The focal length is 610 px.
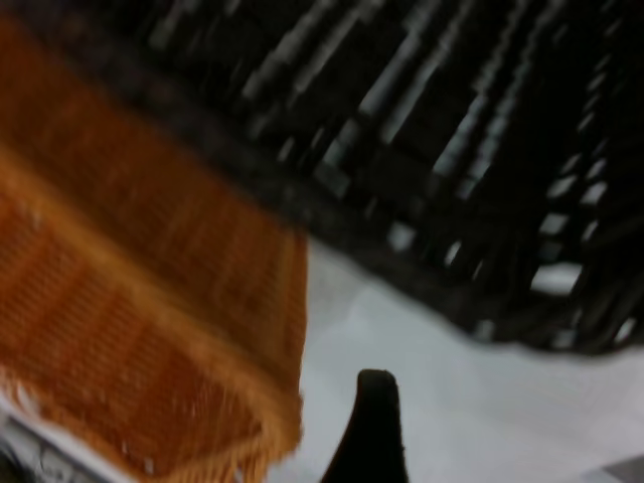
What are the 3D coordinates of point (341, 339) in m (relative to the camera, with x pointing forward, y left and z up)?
(0.361, -0.015, -0.055)

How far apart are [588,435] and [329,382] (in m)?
0.155

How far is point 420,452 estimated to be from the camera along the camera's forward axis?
1.345 ft

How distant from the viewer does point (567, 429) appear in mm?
322

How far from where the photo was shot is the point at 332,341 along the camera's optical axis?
1.203 feet

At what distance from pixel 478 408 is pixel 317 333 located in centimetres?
10.0

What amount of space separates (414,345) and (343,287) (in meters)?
0.051

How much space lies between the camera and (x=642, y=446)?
30.5cm

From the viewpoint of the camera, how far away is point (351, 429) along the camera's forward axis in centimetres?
10.1

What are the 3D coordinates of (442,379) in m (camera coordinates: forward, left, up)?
(0.343, -0.070, -0.074)

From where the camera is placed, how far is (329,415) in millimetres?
430

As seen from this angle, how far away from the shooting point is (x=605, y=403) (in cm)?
29.5

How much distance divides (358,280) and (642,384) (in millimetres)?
138

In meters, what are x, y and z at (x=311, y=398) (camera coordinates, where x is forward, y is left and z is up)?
(0.426, 0.004, -0.106)

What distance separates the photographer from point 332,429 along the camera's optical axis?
0.443 m

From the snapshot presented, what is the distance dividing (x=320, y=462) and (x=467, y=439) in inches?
6.16

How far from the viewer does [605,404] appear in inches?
11.62
